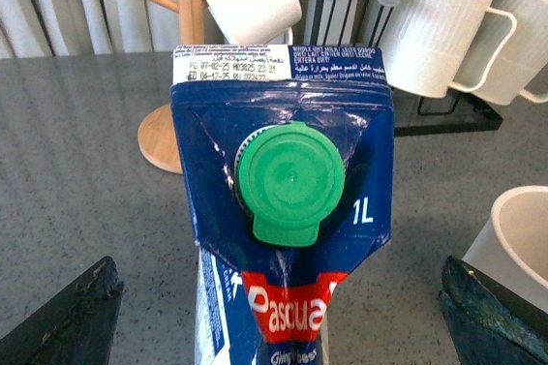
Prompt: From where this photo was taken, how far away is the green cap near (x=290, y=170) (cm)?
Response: Approx. 10.3 cm

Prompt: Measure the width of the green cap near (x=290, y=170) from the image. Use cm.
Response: Approx. 2.8 cm

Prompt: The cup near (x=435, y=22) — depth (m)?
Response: Approx. 0.339 m

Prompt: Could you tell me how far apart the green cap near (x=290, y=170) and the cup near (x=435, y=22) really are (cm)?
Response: Approx. 31.7 cm

